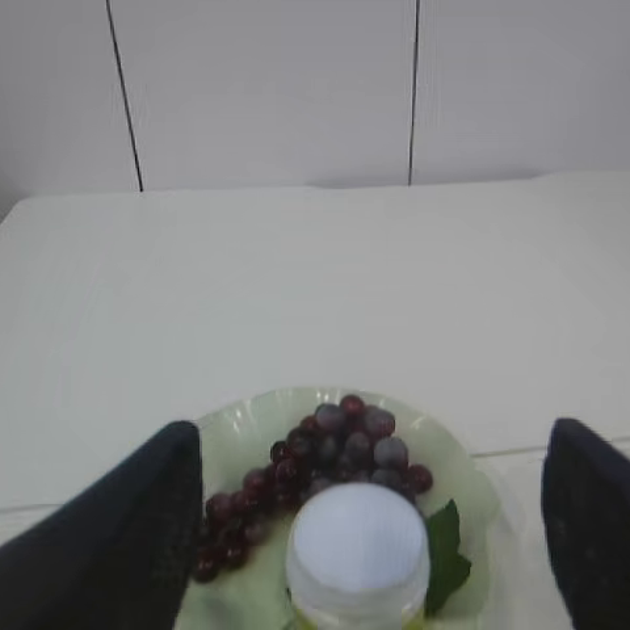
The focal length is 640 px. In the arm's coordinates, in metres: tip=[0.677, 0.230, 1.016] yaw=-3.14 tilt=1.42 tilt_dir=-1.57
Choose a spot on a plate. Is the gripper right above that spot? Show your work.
Plate: pixel (247, 597)
Where the gripper would land: below the picture
Offset right in the picture ≈ -0.058 m
Offset up in the picture ≈ 0.153 m
Picture right, in the arm's axes = (cos(yaw), sin(yaw)) = (cos(-3.14), sin(-3.14)) = (-1.000, -0.002)
Picture up, in the arm's axes = (-sin(yaw), cos(yaw)) = (0.002, -1.000)
Move = offset right * picture right + offset up * picture up = -0.058 * (-1.000, -0.002) + 0.153 * (0.002, -1.000) = (0.058, -0.153) m
New position = tip + move = (0.677, 0.230) + (0.058, -0.153) = (0.735, 0.077) m
Distance to move = sqrt(0.058^2 + (-0.153)^2) = 0.164 m
Lined up (within 0.02 m)? 0.164 >= 0.02, so no
